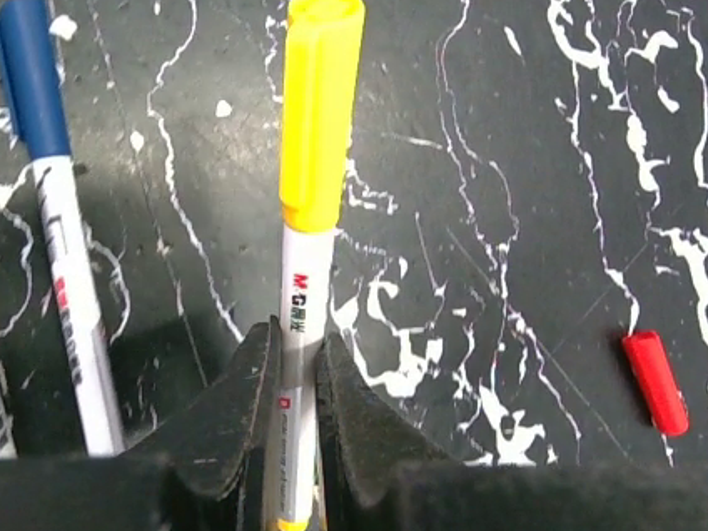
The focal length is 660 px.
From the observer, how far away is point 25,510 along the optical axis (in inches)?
1.24

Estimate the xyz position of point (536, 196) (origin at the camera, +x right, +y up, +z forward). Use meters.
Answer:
(0.063, 0.024, 0.232)

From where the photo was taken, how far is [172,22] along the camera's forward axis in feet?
0.602

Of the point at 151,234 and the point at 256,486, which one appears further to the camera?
the point at 151,234

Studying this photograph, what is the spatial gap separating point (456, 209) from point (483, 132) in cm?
2.7

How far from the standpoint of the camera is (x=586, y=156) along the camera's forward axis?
238 millimetres

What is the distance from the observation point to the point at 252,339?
134mm

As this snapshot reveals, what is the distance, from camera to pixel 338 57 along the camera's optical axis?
101 mm

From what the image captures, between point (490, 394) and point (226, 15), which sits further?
point (490, 394)

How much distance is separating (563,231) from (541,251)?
0.011m

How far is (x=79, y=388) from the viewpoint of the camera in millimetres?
174

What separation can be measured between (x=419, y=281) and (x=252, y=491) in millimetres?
156

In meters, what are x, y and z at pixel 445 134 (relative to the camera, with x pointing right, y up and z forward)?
(0.030, 0.043, 0.217)

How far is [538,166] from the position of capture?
23.1 centimetres

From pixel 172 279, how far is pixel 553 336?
0.442 ft

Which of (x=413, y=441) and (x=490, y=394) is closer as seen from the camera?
(x=413, y=441)

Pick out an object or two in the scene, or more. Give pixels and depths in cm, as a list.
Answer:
- yellow-capped pen (318, 174): 11.2 cm

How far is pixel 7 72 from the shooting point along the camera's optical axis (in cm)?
16.4
